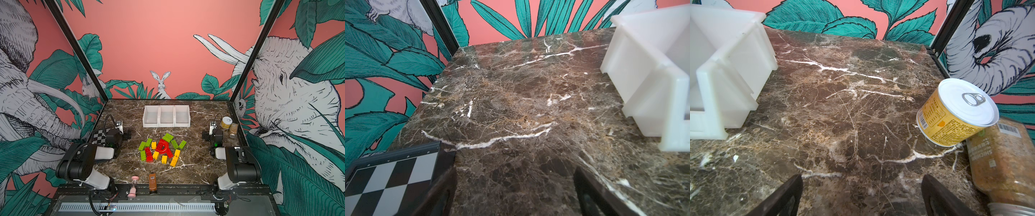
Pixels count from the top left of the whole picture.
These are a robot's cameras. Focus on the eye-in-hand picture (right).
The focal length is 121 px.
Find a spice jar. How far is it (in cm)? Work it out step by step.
Position in the image: (1003, 164)
Endpoints: (1000, 117), (1000, 202)
Size in the image = 202 − 117 = 85 px
True size ≈ 9.7 cm
Depth = focal length × true size ÷ size in the image = 121 × 9.7 ÷ 85 = 13.8 cm
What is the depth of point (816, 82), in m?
0.23
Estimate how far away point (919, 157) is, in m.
0.17
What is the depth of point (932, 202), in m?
0.08
